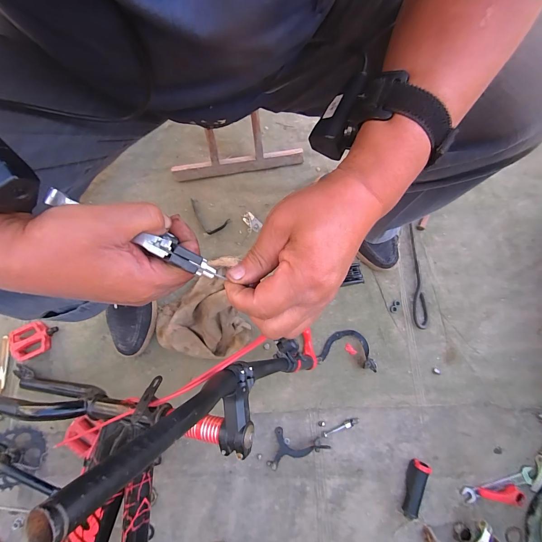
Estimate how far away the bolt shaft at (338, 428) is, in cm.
62.0
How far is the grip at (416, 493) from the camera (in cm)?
58.6
